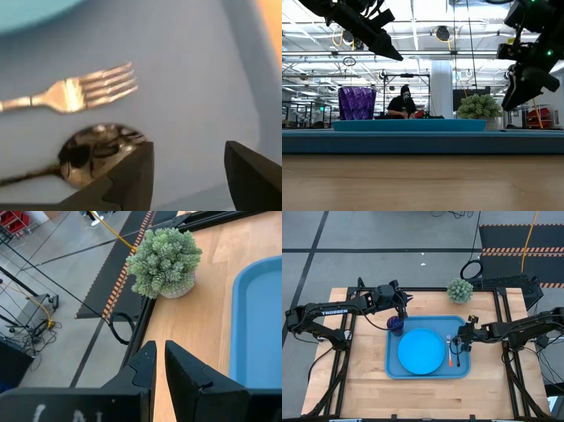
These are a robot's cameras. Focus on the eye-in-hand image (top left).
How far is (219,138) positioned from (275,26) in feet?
0.425

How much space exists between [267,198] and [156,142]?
11.0 centimetres

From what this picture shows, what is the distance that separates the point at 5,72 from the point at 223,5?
177 mm

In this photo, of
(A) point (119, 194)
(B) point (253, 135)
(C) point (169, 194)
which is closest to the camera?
(A) point (119, 194)

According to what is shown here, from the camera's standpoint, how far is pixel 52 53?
0.172 m

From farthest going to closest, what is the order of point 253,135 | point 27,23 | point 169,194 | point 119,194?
point 253,135, point 169,194, point 27,23, point 119,194

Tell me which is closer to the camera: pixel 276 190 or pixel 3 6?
pixel 276 190

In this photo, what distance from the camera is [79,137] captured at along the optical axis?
0.159m

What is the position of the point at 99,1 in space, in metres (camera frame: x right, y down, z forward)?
(-0.030, -0.076, 0.190)

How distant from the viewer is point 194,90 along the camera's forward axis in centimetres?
19.1

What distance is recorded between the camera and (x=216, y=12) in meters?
0.215

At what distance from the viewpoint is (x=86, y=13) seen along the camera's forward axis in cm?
18.5

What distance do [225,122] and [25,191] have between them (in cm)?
14.1

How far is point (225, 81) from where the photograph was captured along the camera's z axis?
20.0 centimetres

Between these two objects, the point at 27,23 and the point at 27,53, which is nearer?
the point at 27,23

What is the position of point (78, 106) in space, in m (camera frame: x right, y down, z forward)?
(-0.039, 0.001, 0.164)

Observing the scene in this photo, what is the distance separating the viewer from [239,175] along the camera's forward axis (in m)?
0.085

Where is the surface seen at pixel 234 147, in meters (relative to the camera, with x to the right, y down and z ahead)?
(0.036, 0.016, 0.094)

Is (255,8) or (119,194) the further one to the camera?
(255,8)

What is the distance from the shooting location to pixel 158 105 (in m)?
0.181

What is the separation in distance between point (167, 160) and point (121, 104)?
50 mm

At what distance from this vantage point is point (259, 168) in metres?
0.074

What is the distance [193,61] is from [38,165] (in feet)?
0.428
